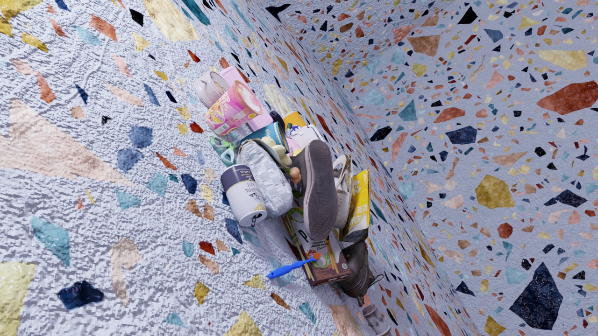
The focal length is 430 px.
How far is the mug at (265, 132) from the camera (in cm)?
103.7
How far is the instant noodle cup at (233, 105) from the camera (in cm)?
99.2
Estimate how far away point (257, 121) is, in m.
1.18
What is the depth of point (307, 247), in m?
0.99
